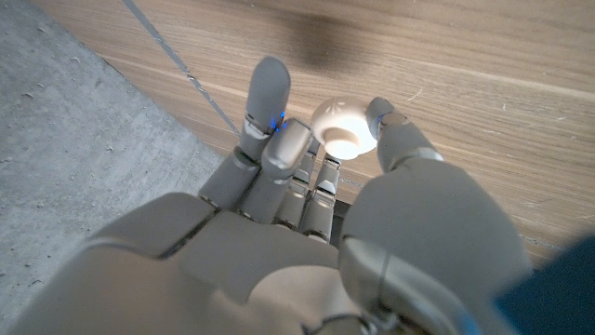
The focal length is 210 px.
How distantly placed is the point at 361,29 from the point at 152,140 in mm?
578

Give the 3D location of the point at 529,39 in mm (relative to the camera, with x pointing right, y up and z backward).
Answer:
(140, 77, -128)

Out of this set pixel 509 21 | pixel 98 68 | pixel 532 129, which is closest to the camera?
pixel 509 21

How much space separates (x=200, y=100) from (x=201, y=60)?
0.136 m

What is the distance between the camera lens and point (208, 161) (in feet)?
2.551

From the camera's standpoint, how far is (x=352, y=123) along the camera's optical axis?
128mm

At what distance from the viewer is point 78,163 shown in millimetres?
410

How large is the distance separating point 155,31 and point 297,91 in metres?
0.186

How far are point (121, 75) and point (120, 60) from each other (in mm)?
87

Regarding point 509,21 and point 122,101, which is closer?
point 509,21

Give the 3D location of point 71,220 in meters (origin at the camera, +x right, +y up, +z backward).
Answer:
(-0.472, -0.086, -0.427)

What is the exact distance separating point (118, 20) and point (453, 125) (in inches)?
16.37

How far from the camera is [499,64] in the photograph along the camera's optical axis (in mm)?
146

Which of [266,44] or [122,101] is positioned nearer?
[266,44]

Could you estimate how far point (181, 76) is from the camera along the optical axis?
1.108 ft

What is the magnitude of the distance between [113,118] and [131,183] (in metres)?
0.157

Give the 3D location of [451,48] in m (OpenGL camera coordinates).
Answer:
(0.108, 0.083, -0.149)

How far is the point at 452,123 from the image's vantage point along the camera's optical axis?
21.4cm

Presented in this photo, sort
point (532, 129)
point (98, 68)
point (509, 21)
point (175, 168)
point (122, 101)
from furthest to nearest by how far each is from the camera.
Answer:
point (175, 168) → point (122, 101) → point (98, 68) → point (532, 129) → point (509, 21)

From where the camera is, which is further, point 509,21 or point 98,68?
point 98,68

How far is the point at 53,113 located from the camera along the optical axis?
357mm

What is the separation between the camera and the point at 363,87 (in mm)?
215

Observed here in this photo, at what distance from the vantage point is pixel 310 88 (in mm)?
248
